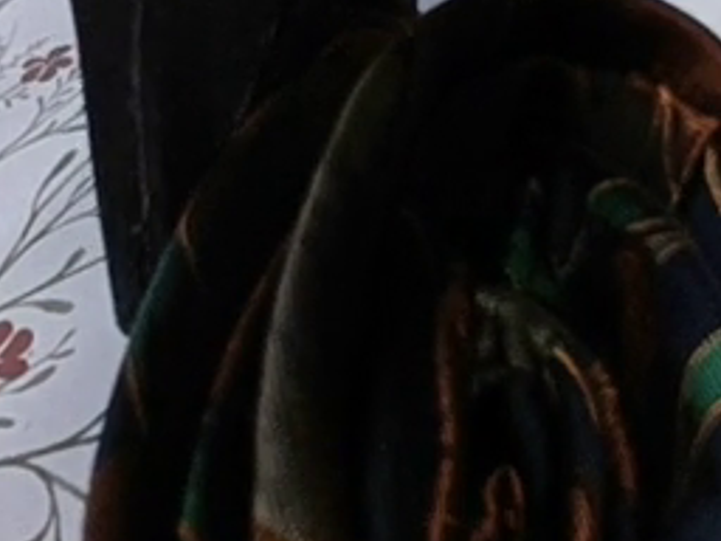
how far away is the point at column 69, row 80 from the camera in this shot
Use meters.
about 0.213 meters

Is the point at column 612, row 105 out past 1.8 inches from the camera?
yes

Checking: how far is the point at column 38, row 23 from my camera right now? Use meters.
about 0.233 meters

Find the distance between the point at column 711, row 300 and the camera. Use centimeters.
about 7.4 centimeters

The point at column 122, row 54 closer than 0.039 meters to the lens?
no

